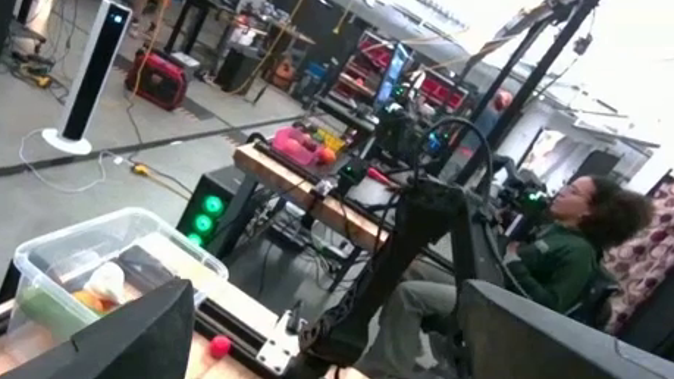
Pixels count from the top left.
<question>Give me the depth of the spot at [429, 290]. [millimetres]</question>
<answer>Around 2130 millimetres</answer>
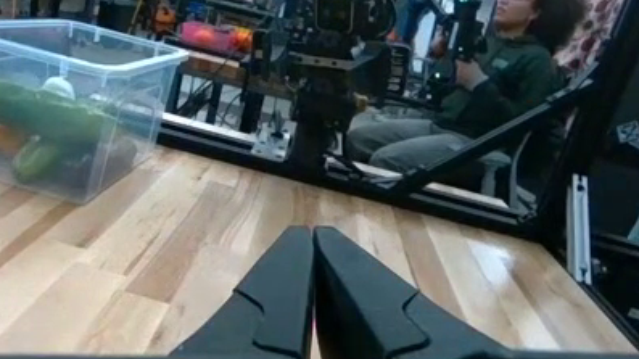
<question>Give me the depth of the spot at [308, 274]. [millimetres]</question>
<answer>Around 82 millimetres</answer>
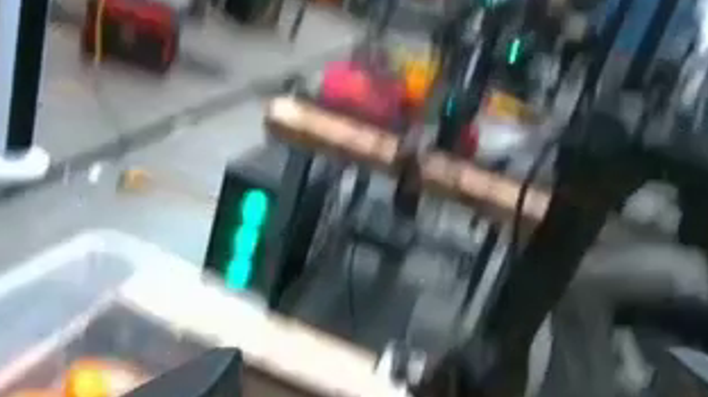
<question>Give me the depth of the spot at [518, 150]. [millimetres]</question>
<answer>Around 1936 millimetres</answer>
